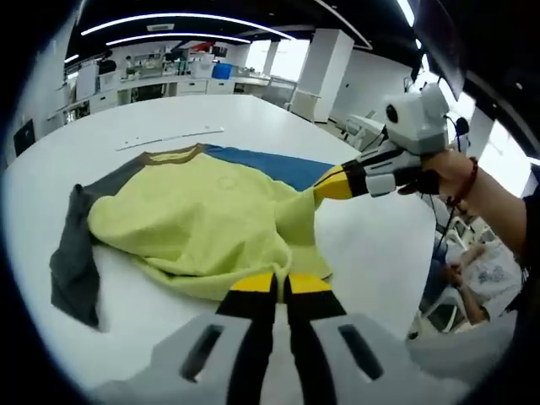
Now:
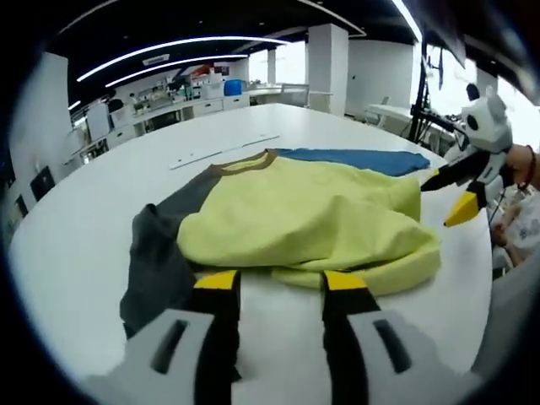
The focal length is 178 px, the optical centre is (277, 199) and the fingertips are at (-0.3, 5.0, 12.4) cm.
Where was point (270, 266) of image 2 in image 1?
[129, 252]
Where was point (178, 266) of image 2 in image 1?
[82, 236]
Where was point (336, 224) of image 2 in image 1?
[187, 230]
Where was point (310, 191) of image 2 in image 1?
[205, 193]
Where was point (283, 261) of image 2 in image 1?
[138, 251]
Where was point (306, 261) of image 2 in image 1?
[150, 257]
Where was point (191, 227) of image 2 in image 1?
[99, 206]
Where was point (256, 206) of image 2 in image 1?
[149, 198]
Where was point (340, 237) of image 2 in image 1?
[188, 244]
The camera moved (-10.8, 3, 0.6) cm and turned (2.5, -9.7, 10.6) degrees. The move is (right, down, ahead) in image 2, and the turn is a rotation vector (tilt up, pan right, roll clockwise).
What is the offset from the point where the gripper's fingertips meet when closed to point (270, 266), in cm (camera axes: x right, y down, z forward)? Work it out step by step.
Match in image 1: (129, 252)
Lens distortion: too large to triangulate
Depth by eye: about 16.0 cm
Right of the camera: about -0.8 cm
Down from the camera: about 6.3 cm
Offset = (right, down, depth) - fingertips = (-0.8, 6.3, 16.0) - (-0.3, 5.0, 12.4) = (-0.5, 1.3, 3.6) cm
If I closed now, would that point be between the fingertips? no
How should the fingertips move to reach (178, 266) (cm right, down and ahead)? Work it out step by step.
Match in image 1: (82, 236)
Lens distortion: too large to triangulate
Depth by eye: about 13.8 cm
Right of the camera: about -9.2 cm
Down from the camera: about 6.2 cm
Offset = (right, down, depth) - fingertips = (-9.2, 6.2, 13.8) - (-0.3, 5.0, 12.4) = (-8.9, 1.2, 1.4) cm
If I closed now, would that point be between the fingertips? no
